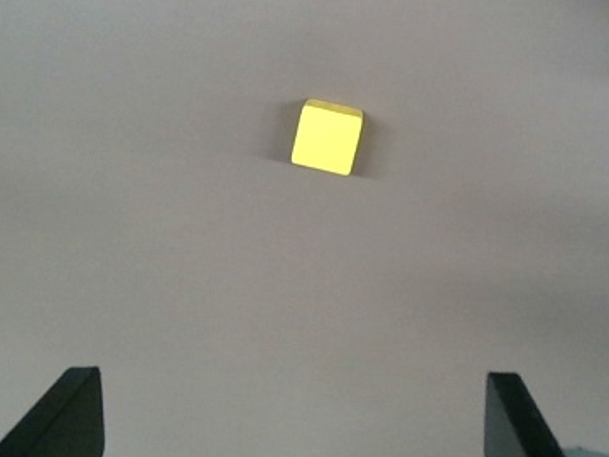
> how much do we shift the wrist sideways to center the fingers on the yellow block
I'd say 3 millimetres right.
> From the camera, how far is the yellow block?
About 525 millimetres from the camera.
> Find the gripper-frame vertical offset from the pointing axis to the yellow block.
36 millimetres up relative to the gripper axis.
